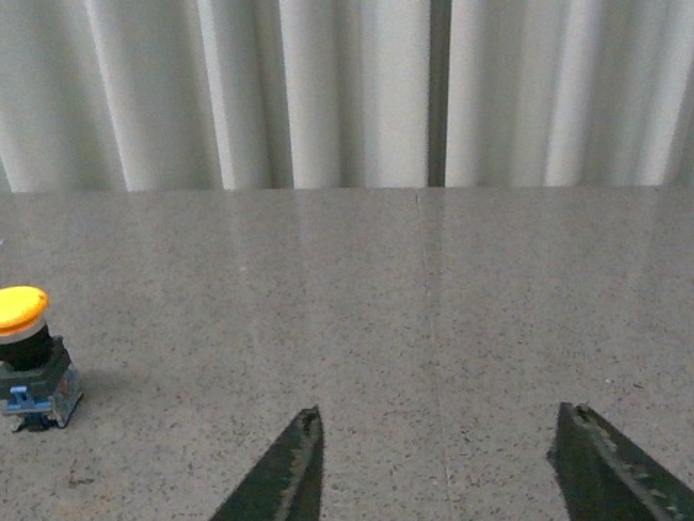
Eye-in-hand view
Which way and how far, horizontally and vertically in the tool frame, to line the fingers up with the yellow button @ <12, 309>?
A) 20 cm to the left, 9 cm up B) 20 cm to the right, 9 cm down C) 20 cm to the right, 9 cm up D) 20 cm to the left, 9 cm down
D) 20 cm to the left, 9 cm down

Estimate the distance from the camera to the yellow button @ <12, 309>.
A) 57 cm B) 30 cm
B) 30 cm

